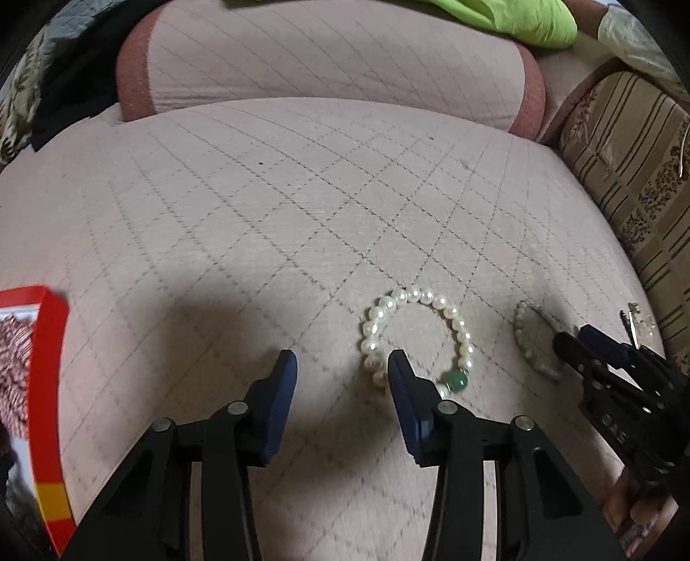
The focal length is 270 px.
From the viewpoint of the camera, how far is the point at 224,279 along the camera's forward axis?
0.463 ft

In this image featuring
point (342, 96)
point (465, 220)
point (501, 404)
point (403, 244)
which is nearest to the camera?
point (501, 404)

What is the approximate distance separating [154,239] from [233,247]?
0.063 m

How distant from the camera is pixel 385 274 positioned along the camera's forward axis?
0.158 metres

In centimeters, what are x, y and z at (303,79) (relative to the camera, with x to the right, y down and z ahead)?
(-5.6, -29.6, 28.6)

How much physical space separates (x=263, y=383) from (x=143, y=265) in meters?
0.121

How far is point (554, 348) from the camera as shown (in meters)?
0.148

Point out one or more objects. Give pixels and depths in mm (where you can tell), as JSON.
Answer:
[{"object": "pink quilted cushion", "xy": [302, 207], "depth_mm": 174}, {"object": "white pearl bracelet", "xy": [414, 296]}]

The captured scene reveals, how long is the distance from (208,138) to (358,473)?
0.970 feet

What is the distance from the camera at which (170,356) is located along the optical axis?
11.6cm

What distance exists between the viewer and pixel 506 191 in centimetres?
22.8

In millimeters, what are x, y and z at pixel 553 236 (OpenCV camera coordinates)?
(221, -55, 209)

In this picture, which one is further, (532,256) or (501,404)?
(532,256)

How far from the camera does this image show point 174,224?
0.154 metres

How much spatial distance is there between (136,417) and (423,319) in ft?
0.561

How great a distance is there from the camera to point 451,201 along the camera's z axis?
20.2cm

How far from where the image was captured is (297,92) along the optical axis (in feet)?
0.992

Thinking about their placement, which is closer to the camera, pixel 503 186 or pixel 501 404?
pixel 501 404
